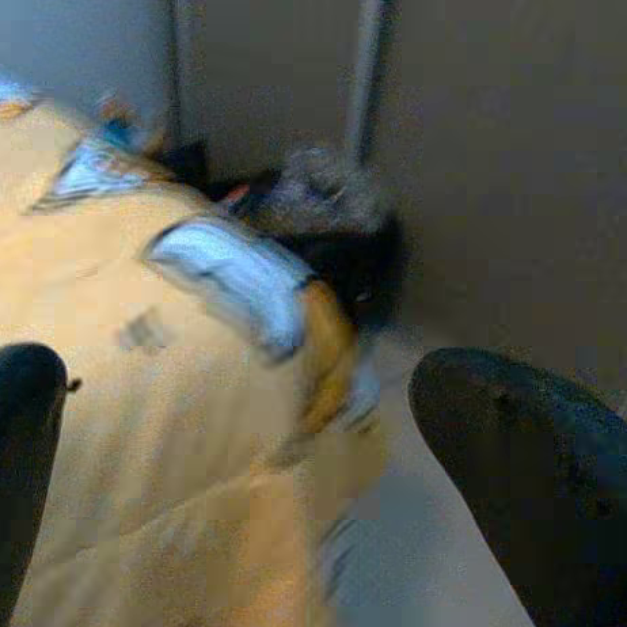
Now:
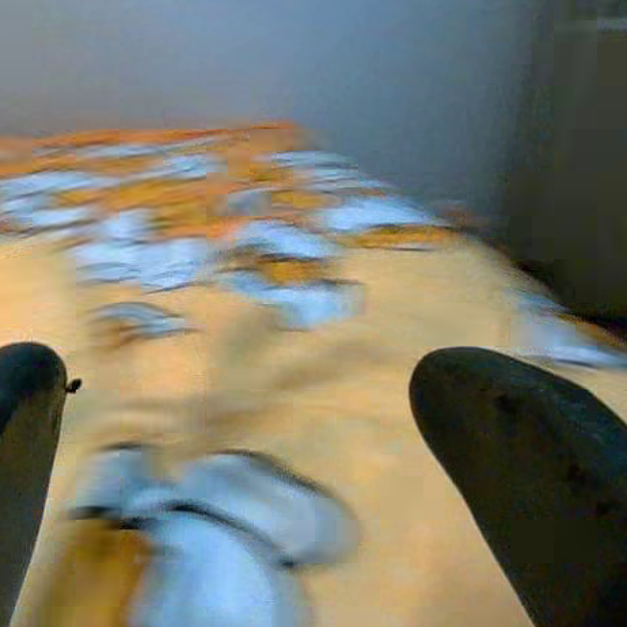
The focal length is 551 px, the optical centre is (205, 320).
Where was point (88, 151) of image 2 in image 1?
out of view
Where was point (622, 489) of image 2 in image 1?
on the gripper
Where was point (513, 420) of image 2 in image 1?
on the gripper
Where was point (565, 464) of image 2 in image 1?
on the gripper
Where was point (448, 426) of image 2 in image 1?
on the gripper
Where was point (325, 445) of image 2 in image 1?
out of view
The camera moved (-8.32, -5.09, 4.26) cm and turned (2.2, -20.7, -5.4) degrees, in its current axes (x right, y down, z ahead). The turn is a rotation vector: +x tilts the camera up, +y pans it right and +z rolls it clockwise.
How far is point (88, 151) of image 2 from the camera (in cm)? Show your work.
Same point in image 1: out of view, so can't triangulate
Depth: about 91.7 cm
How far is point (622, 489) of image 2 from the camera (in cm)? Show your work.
Same point in image 1: it moves with the camera, so can't triangulate
Depth: about 6.1 cm
